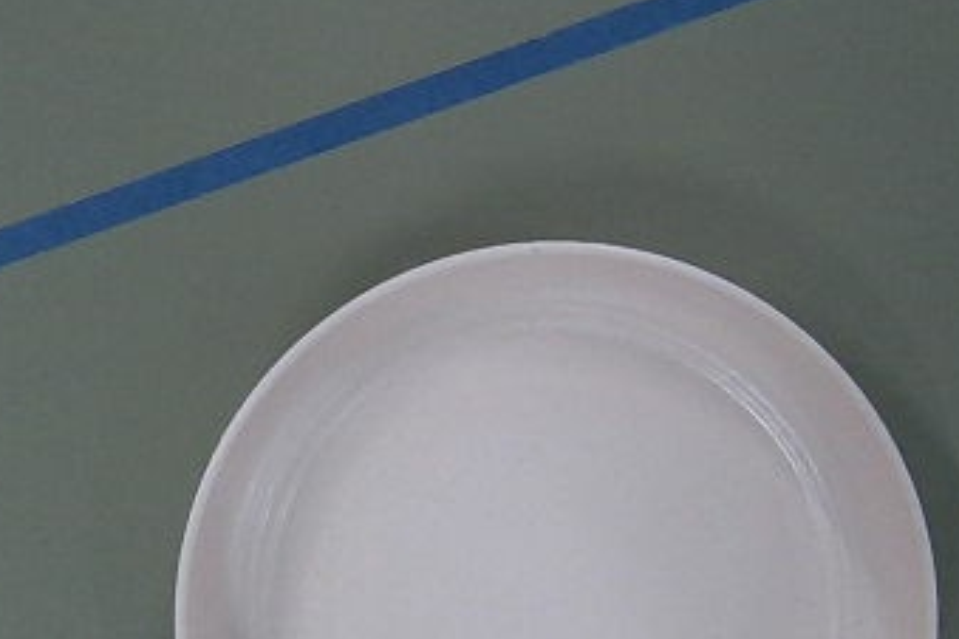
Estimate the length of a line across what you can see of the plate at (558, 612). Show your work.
Physical size: about 20.1 cm
Opposite edges: (176, 619), (934, 619)
Apparent size = 934 - 176 = 758 px
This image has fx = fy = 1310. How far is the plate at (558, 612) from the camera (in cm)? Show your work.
Depth = focal length * physical size / apparent size = 1310 * 20.1 / 758 = 34.7 cm
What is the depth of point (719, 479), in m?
0.364
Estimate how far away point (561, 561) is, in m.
0.368
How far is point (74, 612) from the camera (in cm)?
37.5
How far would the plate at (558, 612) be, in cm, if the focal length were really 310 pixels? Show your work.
Depth = focal length * physical size / apparent size = 310 * 20.1 / 758 = 8.2 cm
